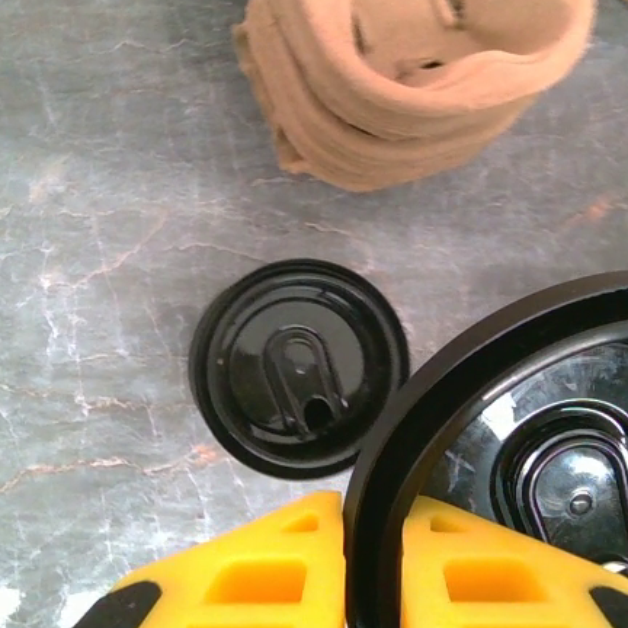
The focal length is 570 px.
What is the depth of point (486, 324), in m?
0.077
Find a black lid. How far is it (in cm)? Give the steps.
Pixel: (300, 359)
Edges: (234, 457), (352, 272)
Span in pixels = sqrt((352 - 234)^2 + (457 - 272)^2) = 219 px
Actual span ≈ 8.8 cm
Depth = focal length * actual span / span in pixels = 570 * 8.8 / 219 = 22.9 cm
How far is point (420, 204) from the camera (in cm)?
31.6
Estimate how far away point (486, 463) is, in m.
0.104
